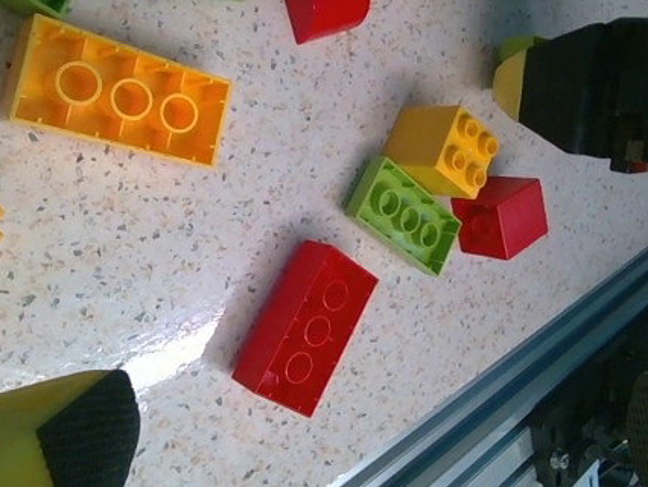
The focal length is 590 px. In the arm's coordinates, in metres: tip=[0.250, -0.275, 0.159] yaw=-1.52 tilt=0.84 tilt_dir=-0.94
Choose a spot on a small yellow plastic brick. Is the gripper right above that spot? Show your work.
Small yellow plastic brick: at (440, 145)
Spot straight below the gripper: (93, 268)
Error right in the image ≈ 0.133 m
Error up in the image ≈ 0.043 m
Image right, in the arm's axes = (cos(yaw), sin(yaw)) = (cos(-1.52), sin(-1.52)) = (0.051, -0.999)
Image up, in the arm's axes = (-sin(yaw), cos(yaw)) = (0.999, 0.051)
Move = error right × image right + error up × image up = 0.133 × (0.051, -0.999) + 0.043 × (0.999, 0.051) = (0.050, -0.131) m
New position = tip + move = (0.250, -0.275) + (0.050, -0.131) = (0.300, -0.406) m
Length of the move = √(0.050² + (-0.131)²) = 0.140 m
Lined up (within 0.02 m)? 0.140 ≥ 0.02, so no
